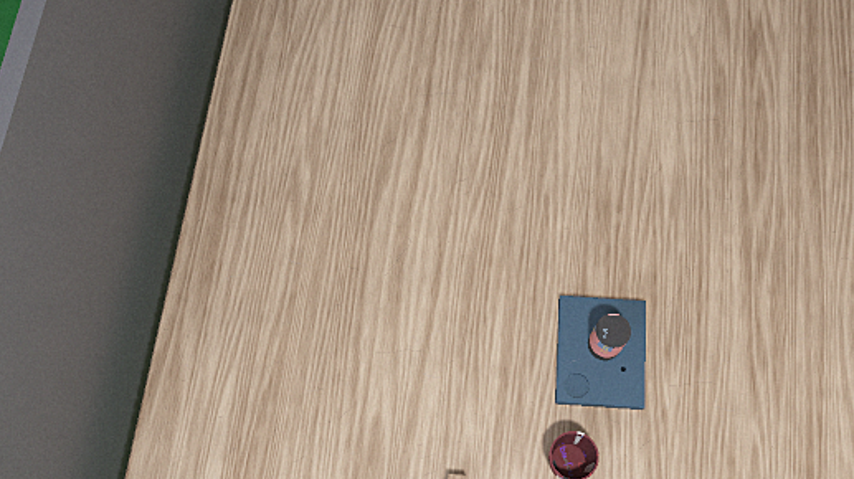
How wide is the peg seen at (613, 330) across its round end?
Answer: 0.035 meters
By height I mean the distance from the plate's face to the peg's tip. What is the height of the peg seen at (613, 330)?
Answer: 0.059 meters
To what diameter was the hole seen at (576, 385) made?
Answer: 0.026 meters
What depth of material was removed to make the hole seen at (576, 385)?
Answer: 0.004 meters
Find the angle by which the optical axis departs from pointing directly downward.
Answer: 20 deg
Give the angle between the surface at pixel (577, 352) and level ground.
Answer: 0 deg
